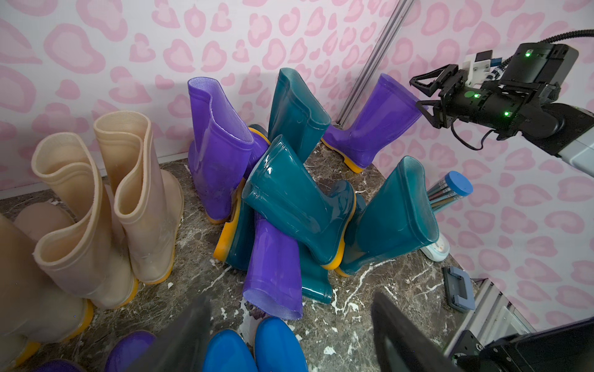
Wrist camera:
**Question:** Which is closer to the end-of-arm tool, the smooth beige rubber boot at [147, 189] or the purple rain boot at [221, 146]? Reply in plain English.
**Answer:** The smooth beige rubber boot, it's closer.

